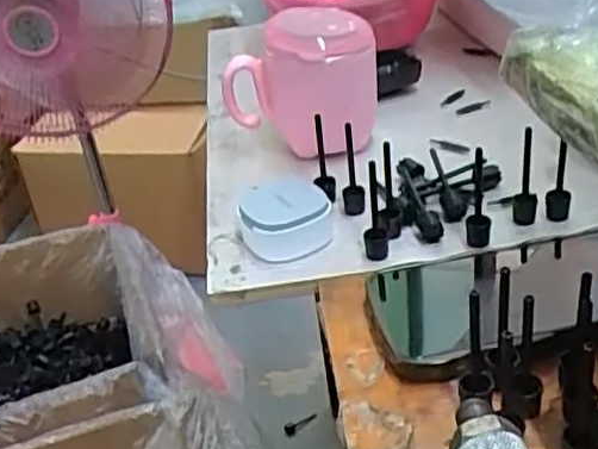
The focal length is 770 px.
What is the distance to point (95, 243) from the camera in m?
1.043

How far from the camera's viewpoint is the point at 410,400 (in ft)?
1.171

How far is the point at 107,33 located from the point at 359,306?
766mm

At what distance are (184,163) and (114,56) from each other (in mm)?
427

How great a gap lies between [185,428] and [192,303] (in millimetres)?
382

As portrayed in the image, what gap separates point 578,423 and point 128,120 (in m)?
1.258

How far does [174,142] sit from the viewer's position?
4.782 ft

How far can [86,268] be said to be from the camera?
1.068 m

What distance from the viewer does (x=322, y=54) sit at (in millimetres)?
504

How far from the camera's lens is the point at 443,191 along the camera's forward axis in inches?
19.70

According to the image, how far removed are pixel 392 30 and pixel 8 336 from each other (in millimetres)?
647

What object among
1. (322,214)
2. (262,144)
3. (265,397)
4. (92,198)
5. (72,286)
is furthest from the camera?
(92,198)

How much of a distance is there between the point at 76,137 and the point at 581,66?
869 millimetres

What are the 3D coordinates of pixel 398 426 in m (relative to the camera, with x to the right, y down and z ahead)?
(0.045, 0.091, 0.346)

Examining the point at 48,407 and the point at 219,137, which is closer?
the point at 219,137

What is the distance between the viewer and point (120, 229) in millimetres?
1043

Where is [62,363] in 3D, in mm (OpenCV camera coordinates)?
(-295, 174, 973)

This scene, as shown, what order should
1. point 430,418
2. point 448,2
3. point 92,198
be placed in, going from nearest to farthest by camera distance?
point 430,418 → point 448,2 → point 92,198

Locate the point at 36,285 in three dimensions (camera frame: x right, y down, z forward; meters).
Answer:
(-0.353, 0.081, 1.046)

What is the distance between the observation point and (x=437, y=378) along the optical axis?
1.185 ft

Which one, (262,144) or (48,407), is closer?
(262,144)

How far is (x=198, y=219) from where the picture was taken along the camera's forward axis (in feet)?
5.093

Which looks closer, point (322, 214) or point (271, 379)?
point (322, 214)
